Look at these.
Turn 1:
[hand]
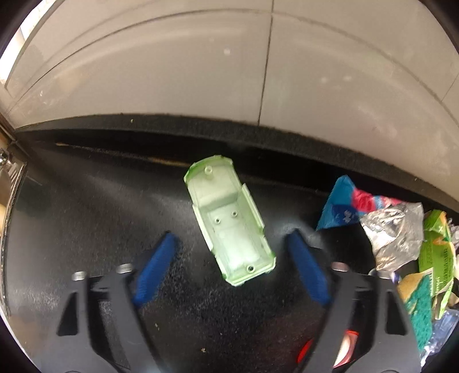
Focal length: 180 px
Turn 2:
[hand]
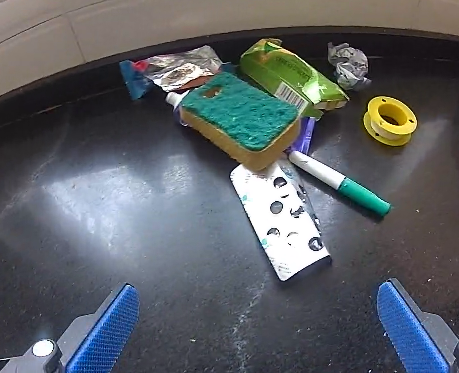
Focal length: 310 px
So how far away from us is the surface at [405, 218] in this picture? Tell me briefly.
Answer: I'd estimate 0.23 metres.
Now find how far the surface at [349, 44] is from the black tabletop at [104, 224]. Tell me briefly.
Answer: Close to 0.35 metres.
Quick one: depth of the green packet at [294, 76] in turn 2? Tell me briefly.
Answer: Somewhere near 0.30 metres.
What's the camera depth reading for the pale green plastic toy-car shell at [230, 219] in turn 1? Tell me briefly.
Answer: Somewhere near 0.11 metres.
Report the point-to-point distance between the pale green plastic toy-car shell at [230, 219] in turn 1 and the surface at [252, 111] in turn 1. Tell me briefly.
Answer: My estimate is 0.07 metres.
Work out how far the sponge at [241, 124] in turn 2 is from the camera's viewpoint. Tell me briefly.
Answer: It's about 0.24 metres away.
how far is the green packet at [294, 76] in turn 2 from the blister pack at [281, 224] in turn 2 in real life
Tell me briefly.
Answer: I get 0.16 metres.
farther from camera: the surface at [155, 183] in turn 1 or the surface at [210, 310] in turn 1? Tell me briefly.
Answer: the surface at [155, 183] in turn 1
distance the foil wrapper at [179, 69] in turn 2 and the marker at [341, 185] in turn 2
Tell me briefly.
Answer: They're about 0.20 metres apart.
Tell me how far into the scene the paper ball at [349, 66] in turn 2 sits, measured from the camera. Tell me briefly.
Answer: Around 0.31 metres.
